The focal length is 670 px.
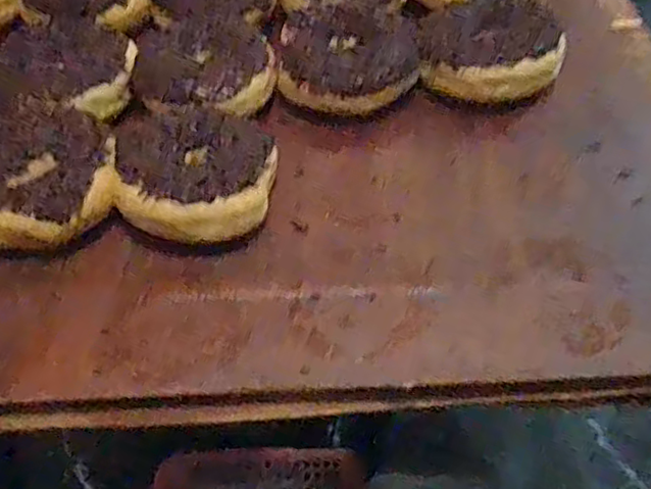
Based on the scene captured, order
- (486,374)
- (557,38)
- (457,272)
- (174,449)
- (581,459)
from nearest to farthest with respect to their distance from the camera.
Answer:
(486,374), (457,272), (557,38), (174,449), (581,459)

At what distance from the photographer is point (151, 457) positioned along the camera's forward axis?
0.63 metres

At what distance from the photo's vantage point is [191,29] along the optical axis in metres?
0.45

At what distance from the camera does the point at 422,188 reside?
0.39m

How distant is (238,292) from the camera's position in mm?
353

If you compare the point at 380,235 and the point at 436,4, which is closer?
the point at 380,235

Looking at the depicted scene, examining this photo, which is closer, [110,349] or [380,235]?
[110,349]

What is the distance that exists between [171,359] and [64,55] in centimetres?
22.2

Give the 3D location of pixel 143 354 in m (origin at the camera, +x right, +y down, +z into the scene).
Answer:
(-0.090, 0.055, 0.334)

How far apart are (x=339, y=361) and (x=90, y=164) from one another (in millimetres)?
175

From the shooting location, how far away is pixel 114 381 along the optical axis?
0.33 metres

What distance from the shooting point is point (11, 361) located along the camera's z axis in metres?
0.34

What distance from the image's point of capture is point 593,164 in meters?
0.40

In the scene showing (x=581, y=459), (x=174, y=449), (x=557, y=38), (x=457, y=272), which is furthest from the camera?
(x=581, y=459)

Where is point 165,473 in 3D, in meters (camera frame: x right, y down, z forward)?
(-0.150, 0.214, 0.635)

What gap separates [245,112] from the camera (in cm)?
40.7

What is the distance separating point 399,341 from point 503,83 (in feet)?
0.60

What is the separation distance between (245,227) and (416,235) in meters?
0.10

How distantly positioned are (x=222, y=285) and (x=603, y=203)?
0.720 ft

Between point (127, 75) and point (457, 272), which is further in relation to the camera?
point (127, 75)

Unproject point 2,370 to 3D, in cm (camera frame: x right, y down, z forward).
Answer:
(-15.9, 6.2, 33.2)

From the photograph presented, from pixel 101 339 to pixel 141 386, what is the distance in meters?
0.03

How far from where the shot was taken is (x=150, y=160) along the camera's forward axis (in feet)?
1.20
